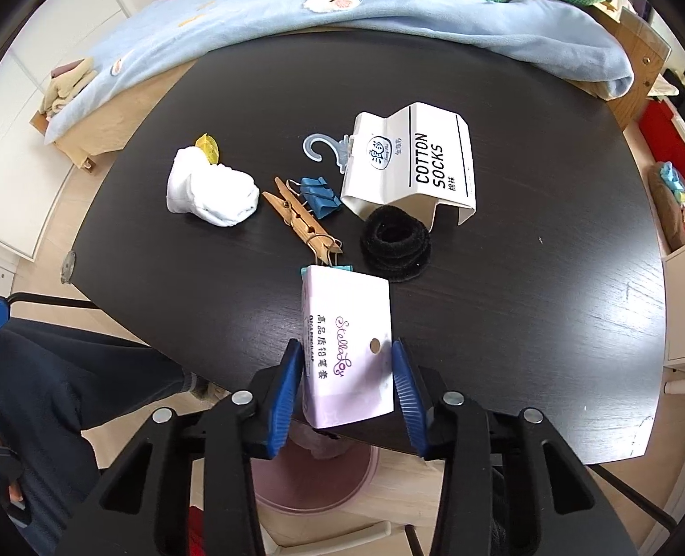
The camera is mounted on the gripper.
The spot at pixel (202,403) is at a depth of 50.9 cm.
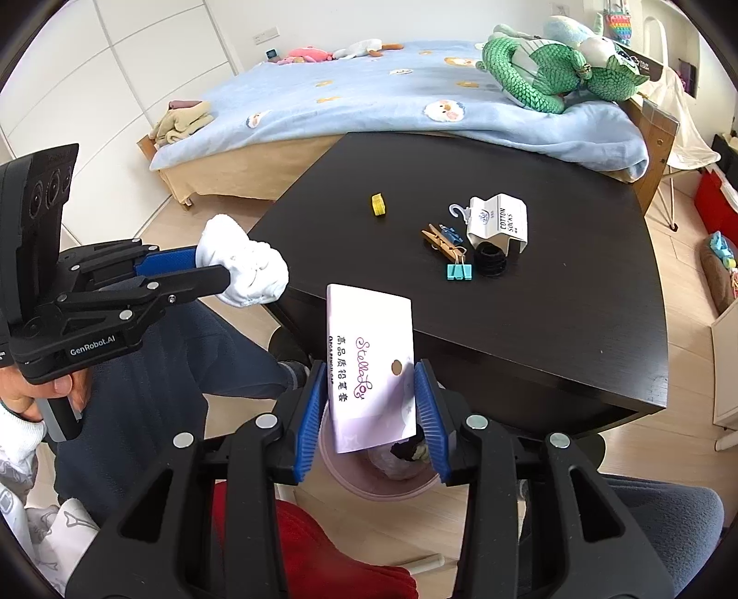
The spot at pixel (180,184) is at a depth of 110.5 cm.
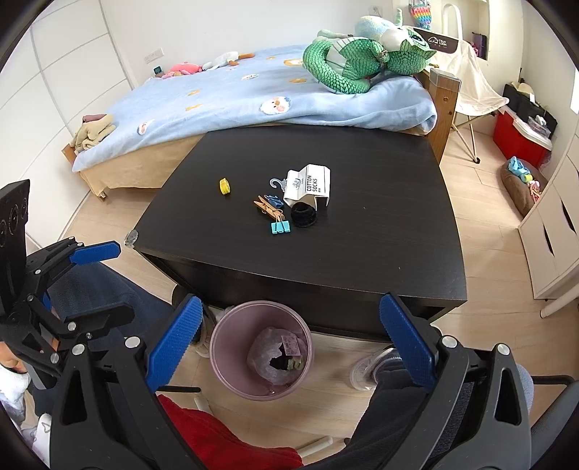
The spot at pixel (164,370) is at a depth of 6.5 cm.
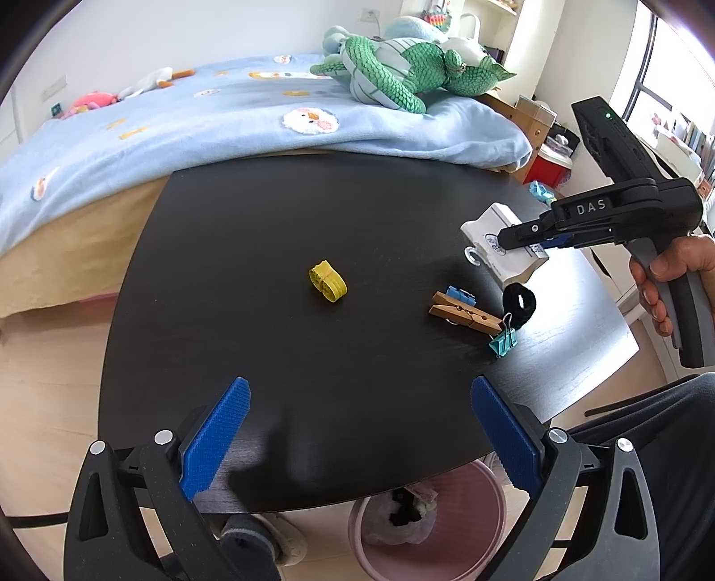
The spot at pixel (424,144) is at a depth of 37.5 cm.
